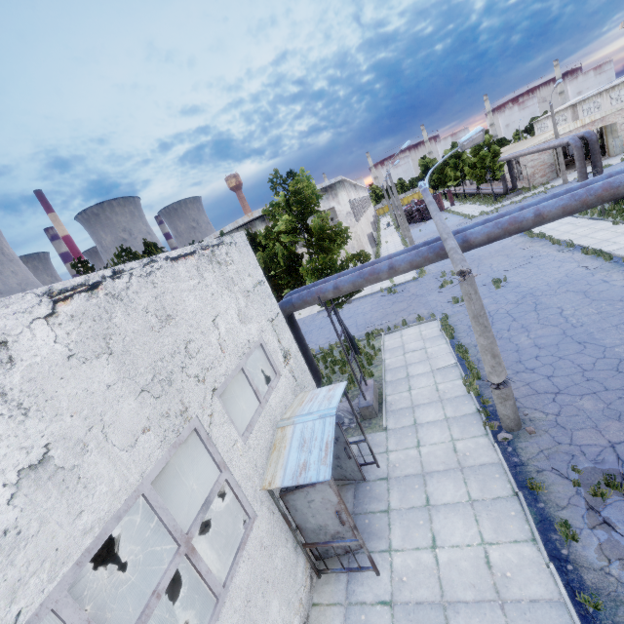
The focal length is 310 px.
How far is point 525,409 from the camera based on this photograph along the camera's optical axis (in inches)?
367

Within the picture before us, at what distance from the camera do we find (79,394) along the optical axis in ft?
12.7

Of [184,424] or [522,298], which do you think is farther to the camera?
[522,298]

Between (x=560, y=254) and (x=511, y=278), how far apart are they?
11.0ft

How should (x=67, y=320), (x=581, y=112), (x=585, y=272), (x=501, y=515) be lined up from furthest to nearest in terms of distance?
(x=581, y=112) > (x=585, y=272) > (x=501, y=515) > (x=67, y=320)

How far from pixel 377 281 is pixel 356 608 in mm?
8055

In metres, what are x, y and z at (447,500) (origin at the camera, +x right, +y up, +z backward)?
(3.35, -4.68, -7.74)

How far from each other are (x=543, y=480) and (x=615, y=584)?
6.97ft

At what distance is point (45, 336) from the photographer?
3.72m

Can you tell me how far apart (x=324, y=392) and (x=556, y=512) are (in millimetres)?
5621

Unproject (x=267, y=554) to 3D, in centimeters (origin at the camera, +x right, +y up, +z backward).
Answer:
(-86, -470, -606)

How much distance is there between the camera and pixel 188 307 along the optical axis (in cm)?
620

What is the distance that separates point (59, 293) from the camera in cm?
403

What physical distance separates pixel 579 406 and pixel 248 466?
9041 mm

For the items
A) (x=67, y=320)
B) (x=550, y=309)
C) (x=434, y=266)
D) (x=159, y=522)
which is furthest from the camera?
(x=434, y=266)

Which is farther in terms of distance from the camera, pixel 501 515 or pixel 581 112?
pixel 581 112

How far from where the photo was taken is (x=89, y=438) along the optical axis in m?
3.81

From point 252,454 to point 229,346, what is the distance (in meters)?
2.36

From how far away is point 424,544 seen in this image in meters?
7.03

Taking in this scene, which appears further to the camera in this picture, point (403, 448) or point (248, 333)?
point (403, 448)

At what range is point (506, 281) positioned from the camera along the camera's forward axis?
17859 mm

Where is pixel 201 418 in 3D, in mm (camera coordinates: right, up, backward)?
(-1981, -1911, -5586)

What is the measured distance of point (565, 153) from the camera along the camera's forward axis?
52906mm
